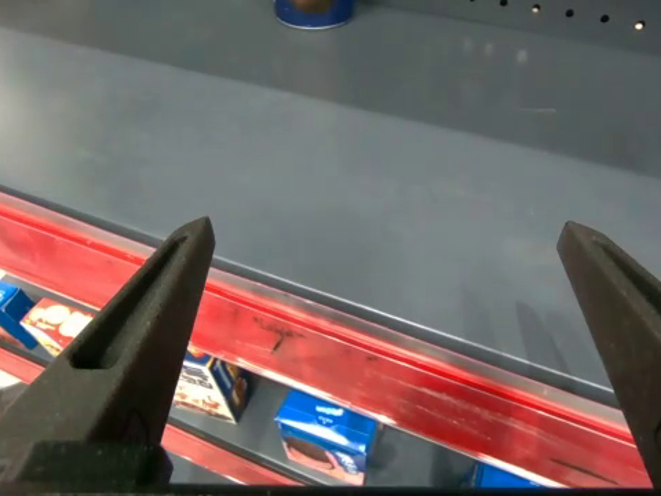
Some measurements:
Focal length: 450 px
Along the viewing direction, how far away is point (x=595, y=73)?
0.314m.

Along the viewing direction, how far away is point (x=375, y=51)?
0.334m.

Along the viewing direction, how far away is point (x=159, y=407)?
0.088m.

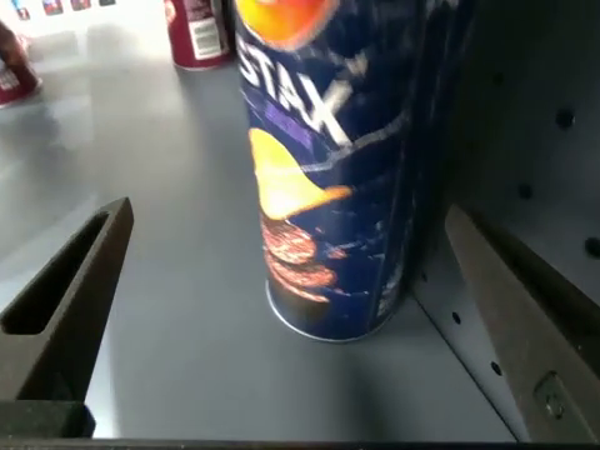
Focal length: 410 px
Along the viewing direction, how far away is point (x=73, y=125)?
0.332m.

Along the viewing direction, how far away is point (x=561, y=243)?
0.125m.

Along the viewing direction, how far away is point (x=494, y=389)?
0.174m.

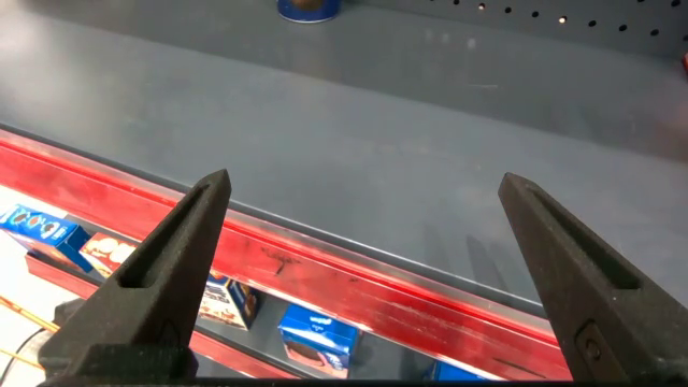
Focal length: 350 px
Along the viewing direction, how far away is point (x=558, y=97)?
0.292m.

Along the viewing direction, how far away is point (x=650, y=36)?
0.329m.

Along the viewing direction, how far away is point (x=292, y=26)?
0.349m.

